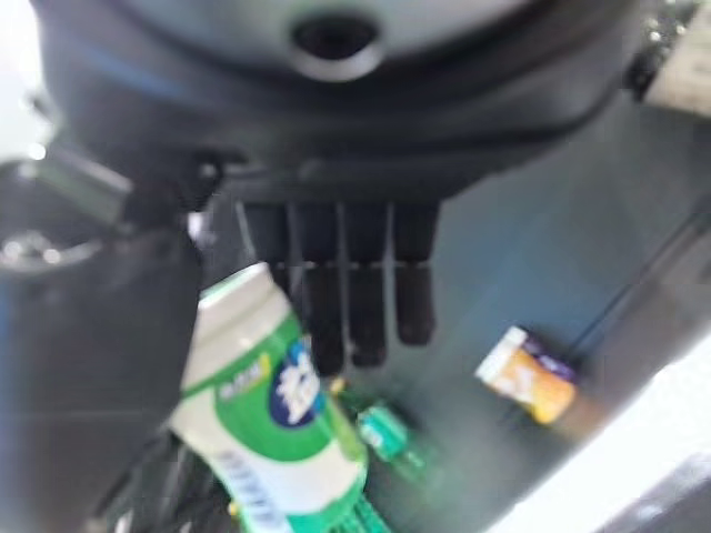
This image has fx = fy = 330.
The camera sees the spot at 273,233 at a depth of eleven centimetres.
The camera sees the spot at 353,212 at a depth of ten centimetres.
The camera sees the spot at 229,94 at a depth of five centimetres.
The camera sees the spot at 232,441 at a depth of eight centimetres.
